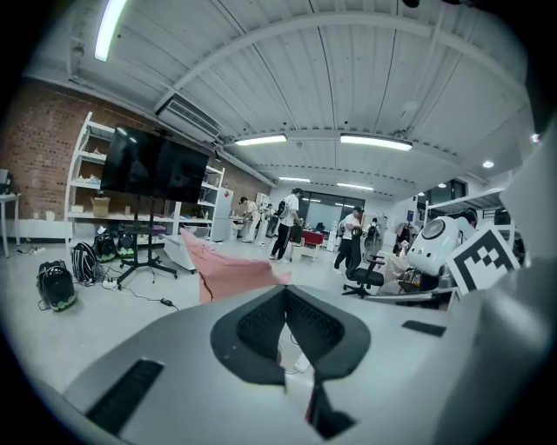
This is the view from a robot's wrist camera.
- How much further from the lens than the point at (338, 104) is the point at (312, 210)? Use a full sentence.
- The point at (312, 210) sits deeper in the scene than the point at (338, 104), by 3.82 m.
- Tell me how much more distant the point at (331, 237) is than the point at (295, 262). Use a full sentence.
- Behind the point at (295, 262), at a greater camera distance, sits the point at (331, 237), by 2.00 m.
- How far back from the lens is the point at (211, 216)? Use a full sentence.
- From the lens, the point at (211, 216) is about 3.08 m away.
- Find the real distance, not the image one, between the point at (331, 237) and the point at (312, 210). Use a full sentence.
- In the real scene, the point at (331, 237) and the point at (312, 210) are separated by 1.36 m, point to point.
- Which of these two is further from the camera: the point at (201, 235), the point at (298, 237)? Use a full sentence.
- In terms of distance to the camera, between the point at (201, 235) and the point at (298, 237) the larger belongs to the point at (298, 237).
